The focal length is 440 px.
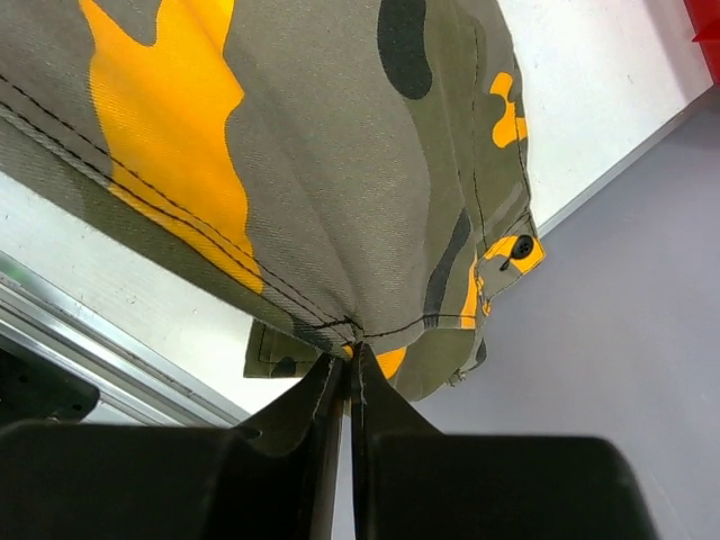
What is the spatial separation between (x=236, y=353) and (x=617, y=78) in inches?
13.43

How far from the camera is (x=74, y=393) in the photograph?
33.1cm

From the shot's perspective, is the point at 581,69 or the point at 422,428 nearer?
the point at 422,428

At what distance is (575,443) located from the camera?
3.3cm

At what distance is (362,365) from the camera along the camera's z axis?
0.102m

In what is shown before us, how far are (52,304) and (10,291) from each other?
2.4cm

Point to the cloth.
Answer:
(305, 169)

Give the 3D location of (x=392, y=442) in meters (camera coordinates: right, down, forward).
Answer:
(0.002, 0.013, 0.034)

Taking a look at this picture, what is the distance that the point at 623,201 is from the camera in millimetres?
323

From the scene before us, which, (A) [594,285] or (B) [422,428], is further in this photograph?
(A) [594,285]

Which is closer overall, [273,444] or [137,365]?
[273,444]

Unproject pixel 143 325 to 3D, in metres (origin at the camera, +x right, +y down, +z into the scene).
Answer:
(-0.158, 0.036, 0.319)

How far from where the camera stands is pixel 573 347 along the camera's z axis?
296 mm

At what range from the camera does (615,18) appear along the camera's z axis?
0.915 feet

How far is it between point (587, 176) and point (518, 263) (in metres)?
0.084

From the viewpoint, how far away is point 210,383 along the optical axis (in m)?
0.362

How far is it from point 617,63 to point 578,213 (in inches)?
4.19

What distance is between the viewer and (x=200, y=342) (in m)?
0.336
